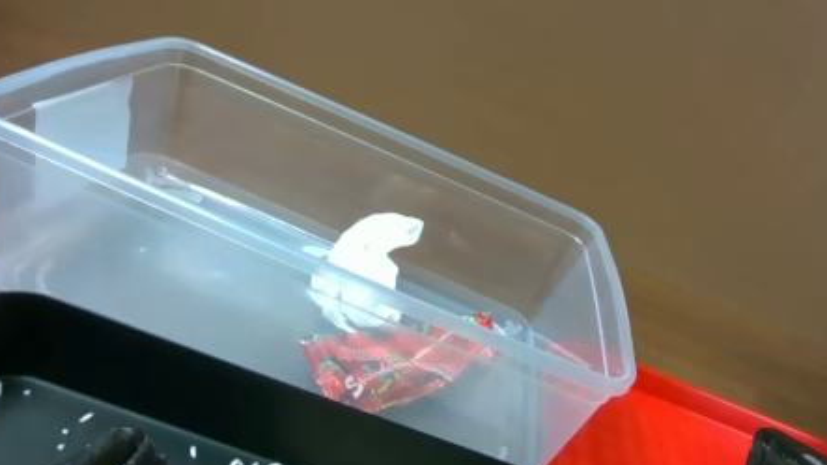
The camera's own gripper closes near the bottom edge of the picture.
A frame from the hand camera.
how far ahead along the gripper direction is the red wrapper
I need it in centimetres.
=> 15.3 cm
In a straight line, how far is the white tissue from the fingertips, in centimetres?
=> 29.2 cm
Relative to my fingertips, how far to the side is the red wrapper, in centimetres?
=> 3.3 cm to the left
